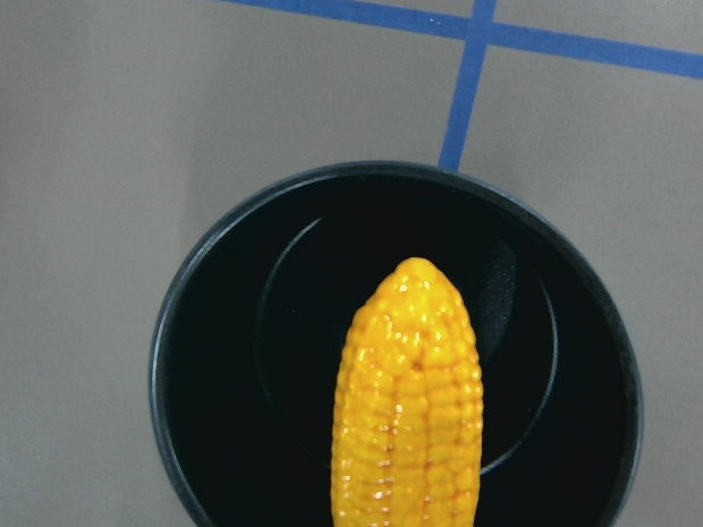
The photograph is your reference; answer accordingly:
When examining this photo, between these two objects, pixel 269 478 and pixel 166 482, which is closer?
pixel 269 478

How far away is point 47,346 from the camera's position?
303 millimetres

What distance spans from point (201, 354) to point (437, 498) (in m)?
0.116

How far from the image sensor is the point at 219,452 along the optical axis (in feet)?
0.740

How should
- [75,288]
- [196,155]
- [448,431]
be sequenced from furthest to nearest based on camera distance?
[75,288] → [196,155] → [448,431]

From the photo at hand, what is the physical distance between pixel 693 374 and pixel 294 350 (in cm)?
19.1

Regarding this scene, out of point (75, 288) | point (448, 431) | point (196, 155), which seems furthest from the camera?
point (75, 288)

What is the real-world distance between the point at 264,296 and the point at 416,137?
109 millimetres

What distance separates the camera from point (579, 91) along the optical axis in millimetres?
236

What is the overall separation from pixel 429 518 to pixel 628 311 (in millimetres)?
148

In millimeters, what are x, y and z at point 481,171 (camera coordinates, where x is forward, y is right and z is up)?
(248, 62, 44)

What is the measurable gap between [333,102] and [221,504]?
0.614ft

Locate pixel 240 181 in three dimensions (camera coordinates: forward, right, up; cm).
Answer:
(27.0, -5.7, 4.2)

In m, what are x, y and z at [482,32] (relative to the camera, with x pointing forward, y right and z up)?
(0.240, 0.060, 0.107)

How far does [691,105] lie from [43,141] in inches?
12.76

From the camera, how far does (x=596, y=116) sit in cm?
23.6

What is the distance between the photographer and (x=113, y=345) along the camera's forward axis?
0.295 metres

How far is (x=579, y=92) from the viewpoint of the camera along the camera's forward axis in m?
0.236

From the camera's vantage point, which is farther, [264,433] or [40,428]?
[40,428]

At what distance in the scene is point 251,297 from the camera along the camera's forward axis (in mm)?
259

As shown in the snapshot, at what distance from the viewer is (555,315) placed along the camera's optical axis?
0.245 metres

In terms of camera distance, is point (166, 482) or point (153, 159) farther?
point (166, 482)

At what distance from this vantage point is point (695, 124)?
22.9 cm
